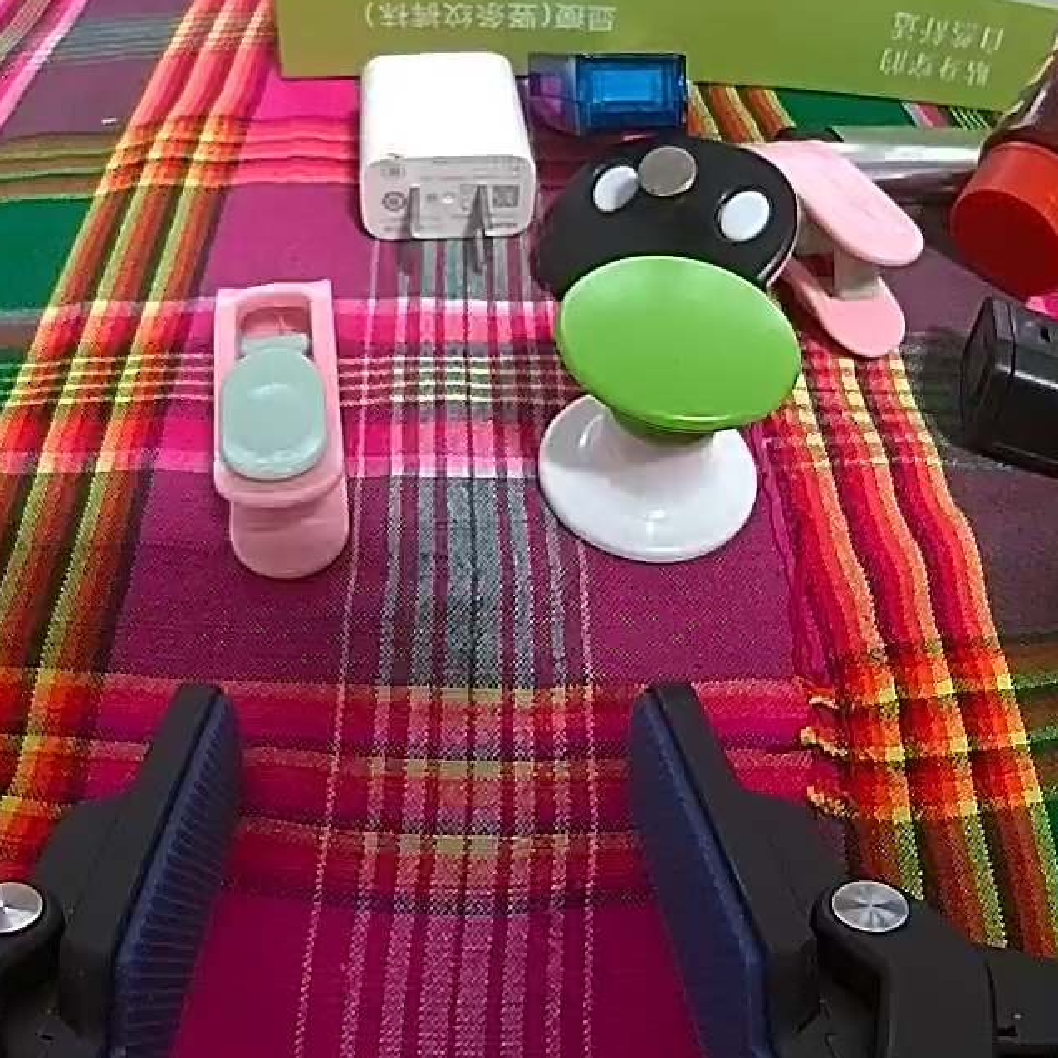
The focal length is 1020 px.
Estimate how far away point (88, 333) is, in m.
0.177
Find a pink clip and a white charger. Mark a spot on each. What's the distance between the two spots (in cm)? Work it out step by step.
Pink clip: at (852, 221), depth ~ 16.2 cm
White charger: at (447, 161), depth ~ 18.1 cm
Gap across the image ~ 7.0 cm
Depth gap = 18.1 - 16.2 = 1.9 cm
Total distance = sqrt(gap across the image**2 + depth gap**2) = sqrt(7.0**2 + 1.9**2) = 7.3 cm
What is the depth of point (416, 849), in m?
0.115
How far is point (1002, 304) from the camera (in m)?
0.154
